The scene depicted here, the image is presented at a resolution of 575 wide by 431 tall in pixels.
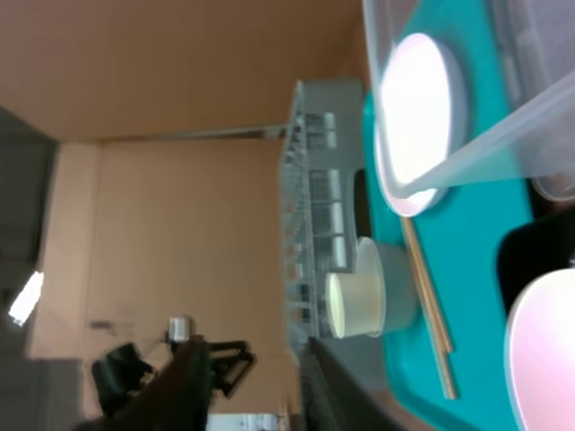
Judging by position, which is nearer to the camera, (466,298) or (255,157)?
(466,298)

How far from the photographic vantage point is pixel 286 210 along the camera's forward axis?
42.27 inches

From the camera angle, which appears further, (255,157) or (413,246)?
(255,157)

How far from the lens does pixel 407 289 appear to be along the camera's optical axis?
44.1 cm

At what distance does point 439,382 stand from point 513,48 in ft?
1.020

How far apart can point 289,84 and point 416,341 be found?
60.3cm

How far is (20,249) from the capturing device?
2.793m

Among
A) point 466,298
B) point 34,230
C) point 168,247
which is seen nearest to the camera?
point 466,298

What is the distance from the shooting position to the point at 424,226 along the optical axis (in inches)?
17.19

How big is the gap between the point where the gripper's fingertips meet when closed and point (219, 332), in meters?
1.106

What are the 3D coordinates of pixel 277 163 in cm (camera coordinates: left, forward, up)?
(3.5, 124.3, 16.6)

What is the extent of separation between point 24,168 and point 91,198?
2291 millimetres

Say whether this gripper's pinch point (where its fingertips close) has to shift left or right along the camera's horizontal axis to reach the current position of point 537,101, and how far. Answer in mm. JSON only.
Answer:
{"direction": "right", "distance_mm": 92}

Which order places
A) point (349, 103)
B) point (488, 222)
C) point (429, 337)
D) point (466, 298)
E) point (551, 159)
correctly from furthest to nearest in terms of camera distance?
point (349, 103), point (429, 337), point (466, 298), point (488, 222), point (551, 159)

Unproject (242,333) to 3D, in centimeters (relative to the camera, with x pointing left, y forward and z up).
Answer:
(13.4, 114.4, -34.9)

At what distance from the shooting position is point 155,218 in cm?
117.9

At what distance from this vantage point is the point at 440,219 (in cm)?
40.1

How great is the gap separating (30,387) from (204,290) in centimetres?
224.2

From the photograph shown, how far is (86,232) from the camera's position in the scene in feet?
3.781

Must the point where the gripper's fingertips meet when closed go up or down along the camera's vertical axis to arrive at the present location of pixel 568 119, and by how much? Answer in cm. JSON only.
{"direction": "up", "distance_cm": 7.1}

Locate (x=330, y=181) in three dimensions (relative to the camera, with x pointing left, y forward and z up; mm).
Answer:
(-65, 613, 53)

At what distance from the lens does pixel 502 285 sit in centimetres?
24.9

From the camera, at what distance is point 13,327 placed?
254.7cm

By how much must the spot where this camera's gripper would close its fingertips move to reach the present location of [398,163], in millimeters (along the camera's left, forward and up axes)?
(-78, 156, 67)

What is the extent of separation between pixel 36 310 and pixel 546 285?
128.3cm

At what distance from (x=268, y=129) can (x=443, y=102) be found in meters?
0.902

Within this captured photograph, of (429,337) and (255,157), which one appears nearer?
(429,337)
